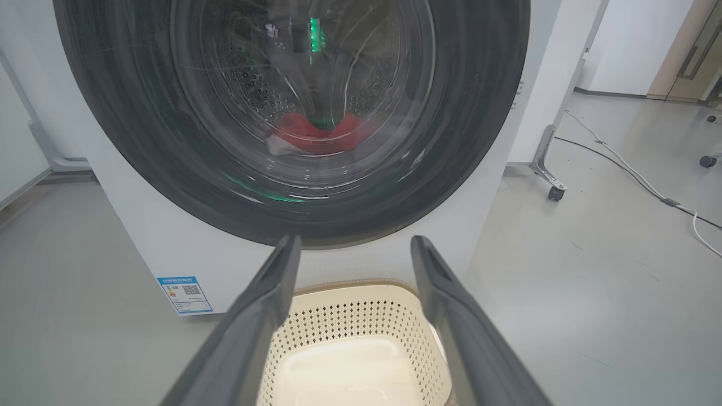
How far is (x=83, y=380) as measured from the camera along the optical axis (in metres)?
0.409

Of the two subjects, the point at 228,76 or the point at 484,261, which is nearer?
the point at 228,76

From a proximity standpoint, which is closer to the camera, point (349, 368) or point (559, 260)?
point (349, 368)

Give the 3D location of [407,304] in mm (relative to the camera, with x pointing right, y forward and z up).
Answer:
(75, 444, -174)

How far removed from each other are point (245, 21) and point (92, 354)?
585 mm

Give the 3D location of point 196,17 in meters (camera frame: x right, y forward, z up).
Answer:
(-0.176, 0.291, 0.194)

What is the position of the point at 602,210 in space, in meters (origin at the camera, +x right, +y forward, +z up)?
(0.823, 0.921, -0.048)

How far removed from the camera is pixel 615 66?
8.006ft

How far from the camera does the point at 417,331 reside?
42.7 cm

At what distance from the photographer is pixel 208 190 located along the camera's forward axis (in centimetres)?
34.9

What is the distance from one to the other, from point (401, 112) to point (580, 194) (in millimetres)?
990

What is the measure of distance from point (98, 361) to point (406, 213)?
0.560 m

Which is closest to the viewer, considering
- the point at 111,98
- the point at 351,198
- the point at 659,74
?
the point at 111,98

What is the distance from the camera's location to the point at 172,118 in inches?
12.35

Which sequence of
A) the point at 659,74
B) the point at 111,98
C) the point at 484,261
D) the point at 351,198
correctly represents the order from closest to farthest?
the point at 111,98 → the point at 351,198 → the point at 484,261 → the point at 659,74

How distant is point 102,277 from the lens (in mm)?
572

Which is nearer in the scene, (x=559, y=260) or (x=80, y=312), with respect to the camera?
(x=80, y=312)

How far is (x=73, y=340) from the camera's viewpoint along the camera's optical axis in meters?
0.458

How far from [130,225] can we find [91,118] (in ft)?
0.514

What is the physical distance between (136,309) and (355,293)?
17.04 inches

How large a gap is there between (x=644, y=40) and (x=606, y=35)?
35.0 centimetres

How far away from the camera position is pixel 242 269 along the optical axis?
1.497 feet

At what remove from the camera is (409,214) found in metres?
0.381
